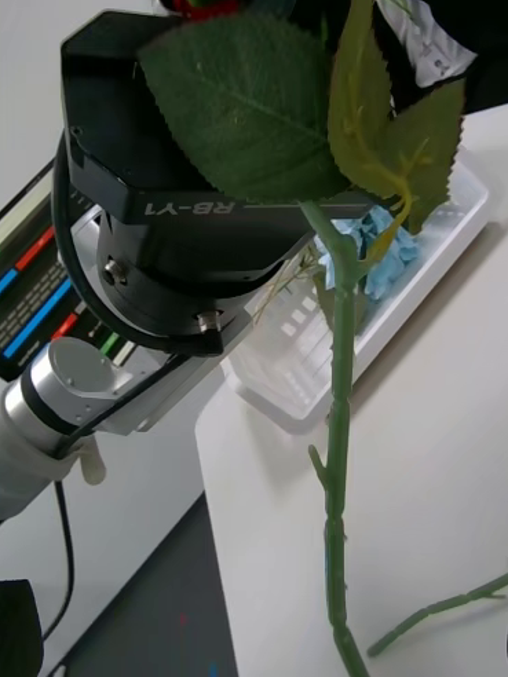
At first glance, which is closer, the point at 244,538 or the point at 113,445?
the point at 244,538

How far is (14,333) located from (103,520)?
4.021ft

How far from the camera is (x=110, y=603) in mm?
2768

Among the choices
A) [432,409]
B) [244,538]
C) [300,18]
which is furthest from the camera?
[244,538]

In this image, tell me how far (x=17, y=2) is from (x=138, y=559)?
97.36 inches

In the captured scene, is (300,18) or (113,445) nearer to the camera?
(300,18)

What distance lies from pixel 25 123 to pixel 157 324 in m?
2.131

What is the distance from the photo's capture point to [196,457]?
8.641 ft

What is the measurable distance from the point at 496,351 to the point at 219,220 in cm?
36.8

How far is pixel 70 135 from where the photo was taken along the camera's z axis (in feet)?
0.515

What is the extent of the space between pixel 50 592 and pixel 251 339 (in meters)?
2.416

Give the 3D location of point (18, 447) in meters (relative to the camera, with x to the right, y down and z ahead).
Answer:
(-0.156, 0.073, 0.361)

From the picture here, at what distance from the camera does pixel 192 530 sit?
254.1 centimetres

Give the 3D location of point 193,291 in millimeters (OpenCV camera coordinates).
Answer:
(-26, -20, 233)

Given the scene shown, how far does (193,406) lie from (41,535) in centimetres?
94.2

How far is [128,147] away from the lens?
0.527 feet

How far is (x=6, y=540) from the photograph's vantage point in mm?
2537

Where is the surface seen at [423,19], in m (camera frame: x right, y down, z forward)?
(0.461, -0.869, 1.439)

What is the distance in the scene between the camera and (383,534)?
0.449m

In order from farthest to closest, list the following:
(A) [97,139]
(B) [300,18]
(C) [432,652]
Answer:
(C) [432,652]
(A) [97,139]
(B) [300,18]

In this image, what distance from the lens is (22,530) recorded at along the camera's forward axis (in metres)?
2.540

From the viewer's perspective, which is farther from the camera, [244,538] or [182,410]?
[182,410]

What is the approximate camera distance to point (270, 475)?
67.0cm
